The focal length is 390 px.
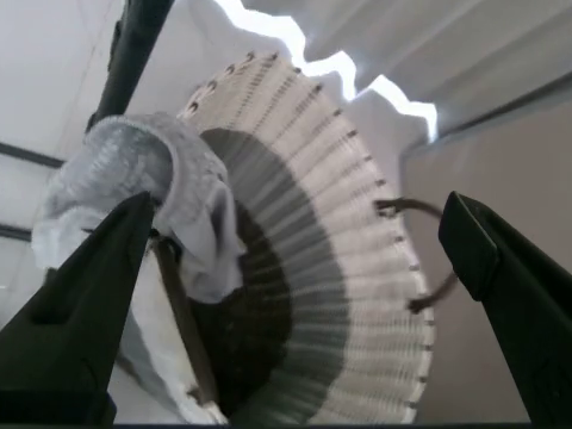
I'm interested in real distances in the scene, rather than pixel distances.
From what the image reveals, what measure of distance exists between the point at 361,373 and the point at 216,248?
0.35 metres

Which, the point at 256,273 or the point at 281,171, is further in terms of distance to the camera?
the point at 256,273

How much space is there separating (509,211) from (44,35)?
1.15 m

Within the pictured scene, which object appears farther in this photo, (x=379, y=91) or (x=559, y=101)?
(x=379, y=91)

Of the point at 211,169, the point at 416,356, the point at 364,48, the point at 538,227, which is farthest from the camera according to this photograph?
the point at 364,48

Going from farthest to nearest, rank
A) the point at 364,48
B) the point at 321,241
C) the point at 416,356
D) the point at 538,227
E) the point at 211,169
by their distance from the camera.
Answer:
the point at 364,48 → the point at 538,227 → the point at 321,241 → the point at 416,356 → the point at 211,169

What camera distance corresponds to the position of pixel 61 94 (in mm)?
745

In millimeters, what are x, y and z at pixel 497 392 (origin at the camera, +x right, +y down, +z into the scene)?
(488, 412, 908)

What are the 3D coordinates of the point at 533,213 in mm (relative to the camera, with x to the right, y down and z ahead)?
(605, -1, 969)

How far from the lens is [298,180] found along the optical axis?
1.908 ft

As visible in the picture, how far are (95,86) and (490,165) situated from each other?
1025mm

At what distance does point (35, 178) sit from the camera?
0.68 metres

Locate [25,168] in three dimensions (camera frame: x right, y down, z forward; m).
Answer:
(-0.474, -0.083, 0.678)

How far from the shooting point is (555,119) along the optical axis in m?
1.00

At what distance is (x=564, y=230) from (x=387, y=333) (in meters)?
0.63

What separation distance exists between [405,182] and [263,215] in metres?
0.76

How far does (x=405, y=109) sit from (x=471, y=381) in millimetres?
905

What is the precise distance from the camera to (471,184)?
112.4 cm

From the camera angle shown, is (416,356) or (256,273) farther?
(256,273)

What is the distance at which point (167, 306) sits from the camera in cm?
29.9

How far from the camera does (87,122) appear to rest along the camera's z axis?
760mm

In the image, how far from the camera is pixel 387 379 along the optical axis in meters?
0.50

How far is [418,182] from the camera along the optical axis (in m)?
1.26
